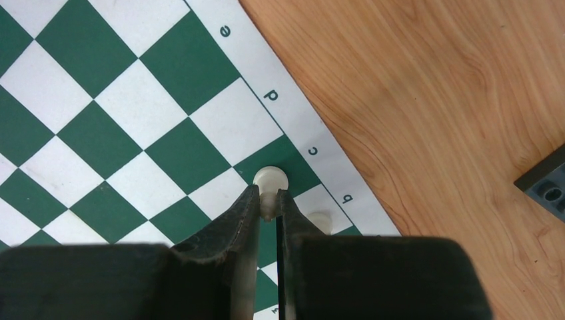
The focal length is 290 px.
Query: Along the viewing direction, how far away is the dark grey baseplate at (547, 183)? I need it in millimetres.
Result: 147 mm
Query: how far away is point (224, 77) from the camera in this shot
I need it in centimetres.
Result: 14.3 cm
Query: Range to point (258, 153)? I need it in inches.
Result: 6.3 in
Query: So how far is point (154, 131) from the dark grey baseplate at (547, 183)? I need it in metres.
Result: 0.211 m
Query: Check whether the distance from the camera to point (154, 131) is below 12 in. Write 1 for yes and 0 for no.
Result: 1
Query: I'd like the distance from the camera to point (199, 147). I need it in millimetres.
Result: 162 mm
